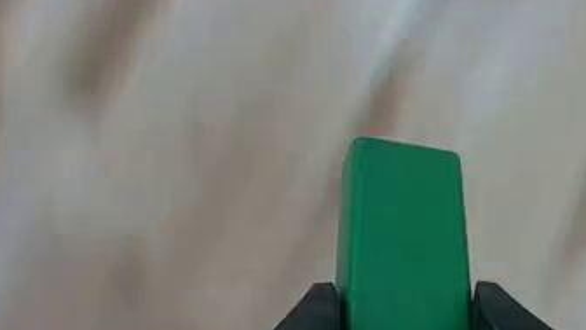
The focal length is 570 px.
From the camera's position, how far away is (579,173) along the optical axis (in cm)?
23.0

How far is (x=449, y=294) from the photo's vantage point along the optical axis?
8.9cm

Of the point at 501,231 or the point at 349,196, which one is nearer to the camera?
the point at 349,196

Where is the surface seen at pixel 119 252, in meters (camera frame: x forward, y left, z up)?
(0.224, 0.067, -0.034)

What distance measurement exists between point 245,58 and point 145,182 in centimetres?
6.2

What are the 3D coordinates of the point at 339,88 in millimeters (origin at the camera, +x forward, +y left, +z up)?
(228, -19, 30)

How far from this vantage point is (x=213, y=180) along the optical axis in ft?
0.74

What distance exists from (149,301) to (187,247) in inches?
1.03

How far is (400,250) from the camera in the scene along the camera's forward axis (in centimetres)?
9.3

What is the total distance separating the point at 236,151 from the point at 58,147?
6.7 cm

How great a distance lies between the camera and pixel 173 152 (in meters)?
0.23

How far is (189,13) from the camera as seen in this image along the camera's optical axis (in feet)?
0.75

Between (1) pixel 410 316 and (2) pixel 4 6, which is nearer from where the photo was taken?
(1) pixel 410 316

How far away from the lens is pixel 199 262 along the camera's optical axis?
22.5 cm

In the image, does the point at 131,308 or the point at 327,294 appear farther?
the point at 131,308

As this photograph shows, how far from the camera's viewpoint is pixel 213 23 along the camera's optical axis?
22.8 centimetres

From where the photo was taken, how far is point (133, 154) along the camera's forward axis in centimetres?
22.6

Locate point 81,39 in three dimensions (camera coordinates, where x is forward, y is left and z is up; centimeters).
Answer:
(22.6, 7.9, 4.7)

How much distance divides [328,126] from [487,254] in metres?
0.08

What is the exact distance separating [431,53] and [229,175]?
0.311 ft
